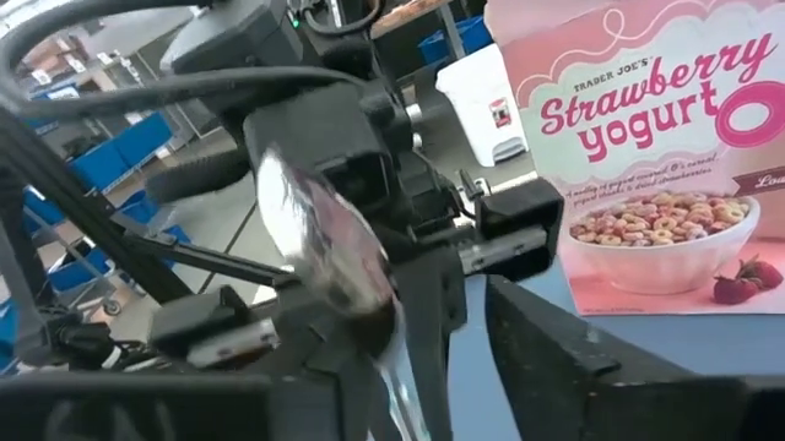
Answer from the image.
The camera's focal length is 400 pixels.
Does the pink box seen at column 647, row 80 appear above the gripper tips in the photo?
Yes.

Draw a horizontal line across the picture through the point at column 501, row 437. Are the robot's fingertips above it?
Yes.

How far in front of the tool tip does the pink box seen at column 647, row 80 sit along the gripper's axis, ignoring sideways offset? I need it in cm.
16.2 cm.

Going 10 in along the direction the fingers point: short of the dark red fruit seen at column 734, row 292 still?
No.

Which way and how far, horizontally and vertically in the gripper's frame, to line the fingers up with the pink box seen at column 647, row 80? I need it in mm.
Right: 145 mm, then up: 53 mm.

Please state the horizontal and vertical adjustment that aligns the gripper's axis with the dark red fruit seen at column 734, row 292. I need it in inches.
Right: 10.1 in, then down: 4.1 in.

